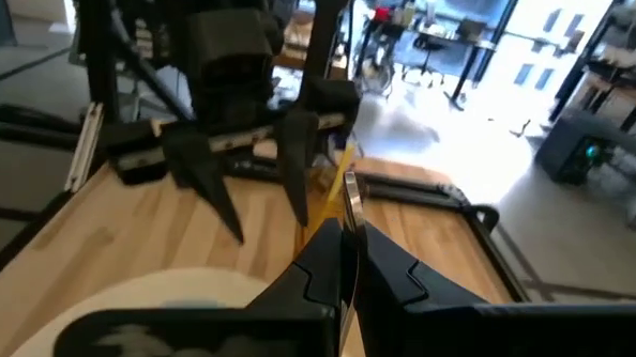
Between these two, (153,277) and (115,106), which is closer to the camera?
(153,277)

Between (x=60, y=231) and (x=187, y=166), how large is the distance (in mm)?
386

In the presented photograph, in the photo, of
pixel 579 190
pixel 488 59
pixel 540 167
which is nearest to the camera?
pixel 579 190

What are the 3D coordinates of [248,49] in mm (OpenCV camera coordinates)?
(-42, -79, 213)

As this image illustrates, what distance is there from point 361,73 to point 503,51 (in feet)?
6.487

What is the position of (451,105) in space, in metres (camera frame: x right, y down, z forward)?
(1.609, -0.886, 4.194)

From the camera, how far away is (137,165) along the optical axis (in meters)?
0.240

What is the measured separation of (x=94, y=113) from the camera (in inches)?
23.35

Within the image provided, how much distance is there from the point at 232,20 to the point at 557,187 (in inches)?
136.00

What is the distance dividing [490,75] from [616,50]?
4.517 ft

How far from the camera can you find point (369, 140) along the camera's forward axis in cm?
294.7

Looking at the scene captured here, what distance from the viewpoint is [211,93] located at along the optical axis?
0.792 ft

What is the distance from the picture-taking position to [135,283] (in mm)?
443

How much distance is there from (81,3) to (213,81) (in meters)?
0.429

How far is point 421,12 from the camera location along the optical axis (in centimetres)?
398.3

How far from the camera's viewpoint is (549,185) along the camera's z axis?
2961mm

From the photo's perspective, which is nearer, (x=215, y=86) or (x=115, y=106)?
(x=215, y=86)

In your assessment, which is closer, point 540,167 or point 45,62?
point 45,62

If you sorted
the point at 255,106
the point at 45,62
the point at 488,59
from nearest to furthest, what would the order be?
the point at 255,106
the point at 45,62
the point at 488,59

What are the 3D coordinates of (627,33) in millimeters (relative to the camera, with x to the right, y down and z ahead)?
(2819, -1318, 3132)

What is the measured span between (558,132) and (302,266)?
3728 mm

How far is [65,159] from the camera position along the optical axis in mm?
616

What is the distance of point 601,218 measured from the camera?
8.745ft
